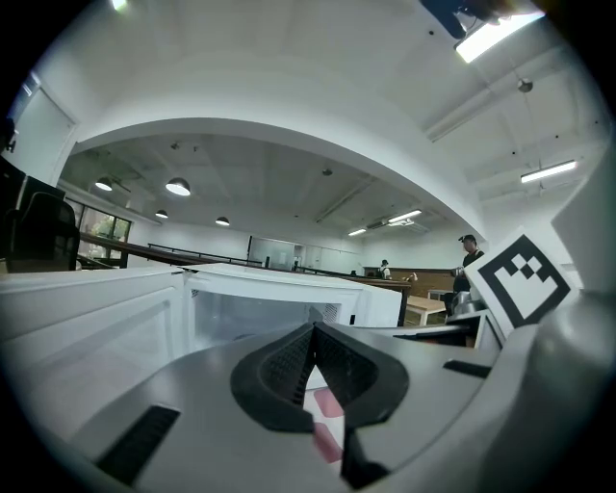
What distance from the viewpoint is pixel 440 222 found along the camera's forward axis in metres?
3.63

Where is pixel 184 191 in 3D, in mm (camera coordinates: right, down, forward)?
(-2415, -1118, 2160)

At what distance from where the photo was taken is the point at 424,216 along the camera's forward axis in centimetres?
373.1

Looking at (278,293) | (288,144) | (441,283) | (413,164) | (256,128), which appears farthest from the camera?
(441,283)

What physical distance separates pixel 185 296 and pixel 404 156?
2.23 meters

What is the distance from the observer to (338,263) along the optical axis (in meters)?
5.30

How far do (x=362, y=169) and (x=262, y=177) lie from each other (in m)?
2.91

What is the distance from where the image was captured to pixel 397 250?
473.9 centimetres

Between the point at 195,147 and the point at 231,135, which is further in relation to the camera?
the point at 195,147

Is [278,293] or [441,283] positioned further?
[441,283]

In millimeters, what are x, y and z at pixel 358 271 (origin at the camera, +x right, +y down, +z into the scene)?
(1858, 841, 5422)

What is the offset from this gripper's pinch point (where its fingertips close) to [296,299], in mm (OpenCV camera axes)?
(-32, 36, 137)

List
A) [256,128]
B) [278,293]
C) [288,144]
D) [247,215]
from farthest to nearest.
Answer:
[247,215], [288,144], [256,128], [278,293]

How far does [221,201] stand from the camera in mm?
4691

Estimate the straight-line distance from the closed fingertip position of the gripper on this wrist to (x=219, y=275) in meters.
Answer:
0.18

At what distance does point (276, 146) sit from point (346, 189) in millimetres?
1993

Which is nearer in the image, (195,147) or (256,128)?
(256,128)

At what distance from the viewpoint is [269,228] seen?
502.0 centimetres

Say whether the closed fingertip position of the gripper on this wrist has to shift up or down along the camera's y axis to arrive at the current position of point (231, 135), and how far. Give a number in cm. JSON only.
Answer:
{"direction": "up", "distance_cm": 110.5}

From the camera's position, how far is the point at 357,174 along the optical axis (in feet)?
9.74

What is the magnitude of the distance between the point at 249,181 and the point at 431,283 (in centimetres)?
607.4

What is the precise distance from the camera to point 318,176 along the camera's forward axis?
3.26 metres

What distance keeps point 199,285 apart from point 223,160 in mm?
3825

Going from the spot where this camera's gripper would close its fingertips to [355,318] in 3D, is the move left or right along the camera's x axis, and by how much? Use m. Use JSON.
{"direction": "right", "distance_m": 0.088}

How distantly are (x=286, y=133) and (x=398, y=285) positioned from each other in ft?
5.76

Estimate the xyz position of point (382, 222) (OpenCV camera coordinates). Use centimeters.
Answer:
(236.3, -86.7, 443.4)

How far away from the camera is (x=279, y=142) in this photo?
3.739 ft
